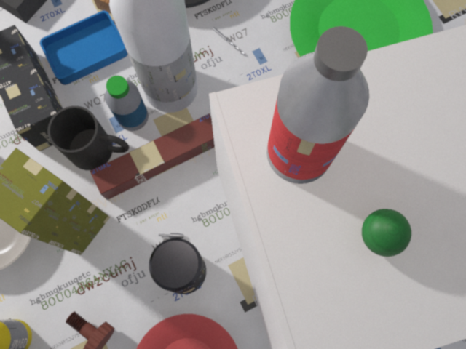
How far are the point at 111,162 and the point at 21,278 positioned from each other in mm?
216

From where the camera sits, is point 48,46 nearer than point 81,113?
No

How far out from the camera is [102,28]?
2.715ft

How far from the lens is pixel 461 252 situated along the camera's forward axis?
0.45 meters

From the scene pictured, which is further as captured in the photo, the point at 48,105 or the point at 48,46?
the point at 48,46

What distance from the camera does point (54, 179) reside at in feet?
1.76

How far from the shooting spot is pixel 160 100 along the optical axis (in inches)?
29.40

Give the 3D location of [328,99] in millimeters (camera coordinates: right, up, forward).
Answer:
(61, 48, 315)

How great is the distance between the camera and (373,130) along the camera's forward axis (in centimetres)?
48.4

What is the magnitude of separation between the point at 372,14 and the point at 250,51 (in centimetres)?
22.1

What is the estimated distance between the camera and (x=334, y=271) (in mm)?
446

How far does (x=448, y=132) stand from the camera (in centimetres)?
48.3

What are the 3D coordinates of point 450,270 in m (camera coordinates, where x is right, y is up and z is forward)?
(0.199, -0.088, 0.447)

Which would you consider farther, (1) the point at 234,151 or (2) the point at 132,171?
(2) the point at 132,171

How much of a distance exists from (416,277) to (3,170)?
0.44 meters

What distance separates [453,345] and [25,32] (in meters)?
0.83

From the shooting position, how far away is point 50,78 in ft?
2.64
